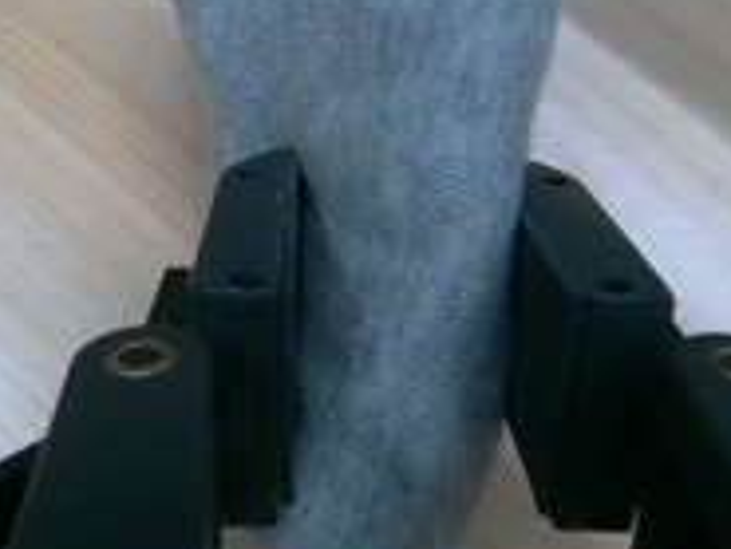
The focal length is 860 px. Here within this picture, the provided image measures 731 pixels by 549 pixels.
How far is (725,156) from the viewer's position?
0.434 ft

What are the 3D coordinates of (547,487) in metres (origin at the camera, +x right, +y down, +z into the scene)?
(0.016, 0.019, 0.081)

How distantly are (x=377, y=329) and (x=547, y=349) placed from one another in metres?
0.016

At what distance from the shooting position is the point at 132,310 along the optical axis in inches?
4.89

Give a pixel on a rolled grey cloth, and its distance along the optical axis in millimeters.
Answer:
(377, 21), 77 millimeters

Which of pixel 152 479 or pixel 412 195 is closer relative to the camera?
pixel 152 479

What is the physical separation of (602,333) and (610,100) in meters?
0.070

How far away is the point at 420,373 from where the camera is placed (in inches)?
3.30

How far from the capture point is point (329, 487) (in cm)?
8.6

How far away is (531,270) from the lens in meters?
0.083

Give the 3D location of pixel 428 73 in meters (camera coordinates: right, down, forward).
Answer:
(0.006, -0.018, 0.078)

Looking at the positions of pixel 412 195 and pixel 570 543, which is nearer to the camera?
pixel 412 195

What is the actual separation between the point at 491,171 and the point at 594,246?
0.012 metres

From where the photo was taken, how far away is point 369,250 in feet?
0.277

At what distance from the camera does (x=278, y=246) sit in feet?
0.251

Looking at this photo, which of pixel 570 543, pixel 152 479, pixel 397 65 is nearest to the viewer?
pixel 152 479

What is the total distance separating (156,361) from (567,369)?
0.113ft

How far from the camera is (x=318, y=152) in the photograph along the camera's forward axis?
3.44 inches
